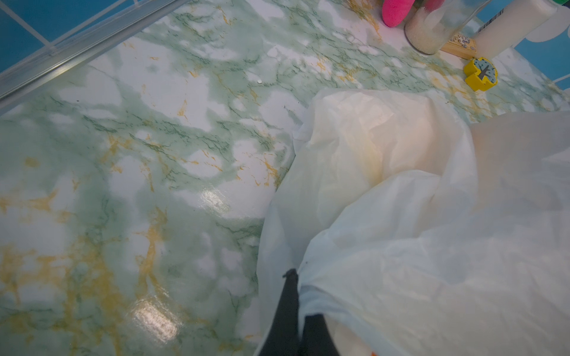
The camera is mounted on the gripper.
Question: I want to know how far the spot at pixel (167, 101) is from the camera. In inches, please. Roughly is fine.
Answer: 7 inches

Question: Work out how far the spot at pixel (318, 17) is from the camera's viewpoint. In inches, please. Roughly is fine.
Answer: 11 inches

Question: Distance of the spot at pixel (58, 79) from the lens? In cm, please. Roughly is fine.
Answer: 17 centimetres

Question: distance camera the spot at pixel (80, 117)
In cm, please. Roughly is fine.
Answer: 17 centimetres

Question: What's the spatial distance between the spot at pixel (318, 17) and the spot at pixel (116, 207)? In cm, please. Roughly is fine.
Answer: 30 centimetres

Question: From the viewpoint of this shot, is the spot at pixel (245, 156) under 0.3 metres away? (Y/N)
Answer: Y

